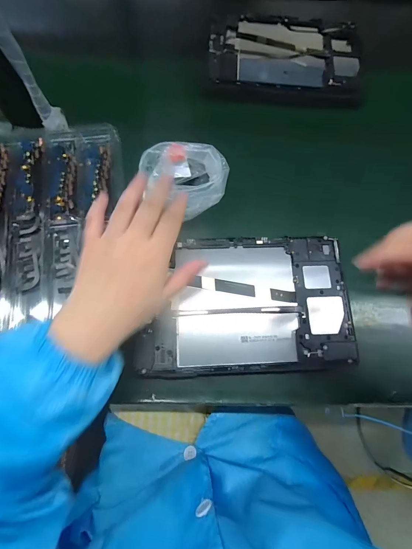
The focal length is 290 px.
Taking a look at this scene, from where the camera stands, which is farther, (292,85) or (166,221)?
(292,85)

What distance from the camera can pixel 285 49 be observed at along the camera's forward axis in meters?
0.45

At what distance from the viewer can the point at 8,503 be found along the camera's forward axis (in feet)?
0.74

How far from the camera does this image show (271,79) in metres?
0.42

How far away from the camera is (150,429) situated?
1.360 feet

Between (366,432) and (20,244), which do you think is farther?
(366,432)

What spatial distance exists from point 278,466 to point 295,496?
7.9 centimetres

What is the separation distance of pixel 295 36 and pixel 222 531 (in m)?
0.65

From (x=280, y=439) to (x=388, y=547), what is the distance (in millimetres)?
587

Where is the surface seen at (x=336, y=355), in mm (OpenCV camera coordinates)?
(142, 88, 310)

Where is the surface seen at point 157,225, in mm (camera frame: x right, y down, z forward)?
(-42, -43, 248)

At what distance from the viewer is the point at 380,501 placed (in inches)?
28.48

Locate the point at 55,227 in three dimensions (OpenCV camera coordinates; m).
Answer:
(-0.185, -0.057, 0.350)

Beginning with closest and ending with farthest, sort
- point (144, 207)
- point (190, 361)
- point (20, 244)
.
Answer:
point (144, 207), point (190, 361), point (20, 244)

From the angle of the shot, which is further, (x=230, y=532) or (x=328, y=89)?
(x=328, y=89)

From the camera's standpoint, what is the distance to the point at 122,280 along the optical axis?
22.2 centimetres

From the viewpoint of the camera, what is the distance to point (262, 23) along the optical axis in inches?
18.14

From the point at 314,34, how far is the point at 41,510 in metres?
0.70

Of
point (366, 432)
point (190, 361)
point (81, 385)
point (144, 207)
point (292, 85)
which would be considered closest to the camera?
point (81, 385)

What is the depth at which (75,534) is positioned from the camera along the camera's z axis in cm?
38.1

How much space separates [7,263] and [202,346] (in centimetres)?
24.6

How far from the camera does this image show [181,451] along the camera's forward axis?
40.3cm

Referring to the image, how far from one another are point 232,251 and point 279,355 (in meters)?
0.51
